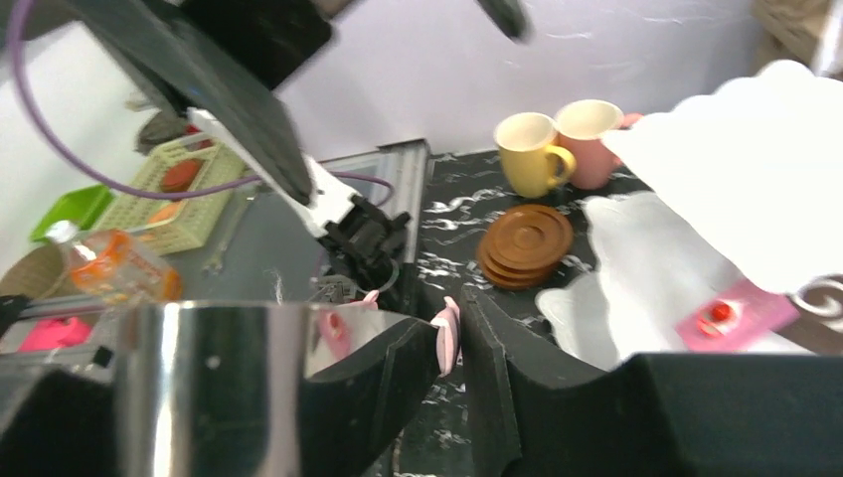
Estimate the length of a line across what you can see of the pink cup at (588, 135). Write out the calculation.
Actual span ≈ 11.1 cm
Opposite edges: (569, 179), (604, 101)
Span in pixels = √((604 - 569)² + (179 - 101)²) = 85 px
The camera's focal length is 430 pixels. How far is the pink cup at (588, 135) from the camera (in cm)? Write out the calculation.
Distance = focal length · actual span / span in pixels = 430 · 11.1 / 85 = 56.2 cm
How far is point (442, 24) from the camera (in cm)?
63.3
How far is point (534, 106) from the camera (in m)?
0.725
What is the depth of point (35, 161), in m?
1.949
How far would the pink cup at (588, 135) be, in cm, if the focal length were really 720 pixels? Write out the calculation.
Distance = focal length · actual span / span in pixels = 720 · 11.1 / 85 = 94.0 cm
